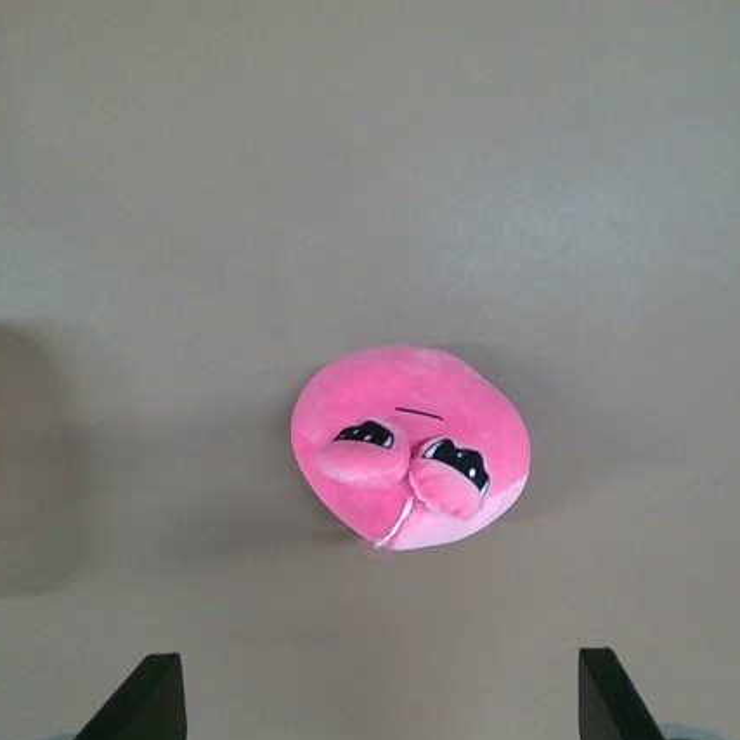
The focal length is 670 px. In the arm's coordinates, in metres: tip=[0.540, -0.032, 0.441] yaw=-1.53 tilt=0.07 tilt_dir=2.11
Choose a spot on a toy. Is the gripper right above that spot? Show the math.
Toy: pixel (409, 447)
Spot straight below the gripper: (432, 447)
Offset right in the image ~ -0.016 m
Offset up in the image ~ -0.001 m
Image right, in the arm's axes = (cos(yaw), sin(yaw)) = (cos(-1.53), sin(-1.53)) = (0.041, -0.999)
Image up, in the arm's axes = (-sin(yaw), cos(yaw)) = (0.999, 0.041)
Move = offset right * image right + offset up * image up = -0.016 * (0.041, -0.999) + (-0.001) * (0.999, 0.041) = (-0.002, 0.016) m
Target = tip + move = (0.540, -0.032) + (-0.002, 0.016) = (0.538, -0.016) m
Length of the move = sqrt((-0.002)**2 + 0.016**2) = 0.016 m
Lined up (within 0.02 m)? 0.016 < 0.02, so yes
